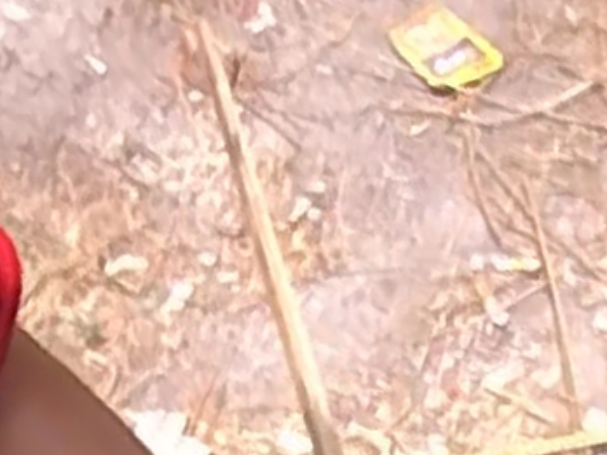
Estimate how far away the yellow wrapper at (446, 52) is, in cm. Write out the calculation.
Opposite edges: (406, 18), (480, 82)
Actual size ≈ 8.8 cm
Size in the image = √((480 - 406)² + (82 - 18)²) = 98 px
Focal length ≈ 1380 px
Distance from the camera = focal length × actual size / size in the image = 1380 × 8.8 / 98 = 123.9 cm
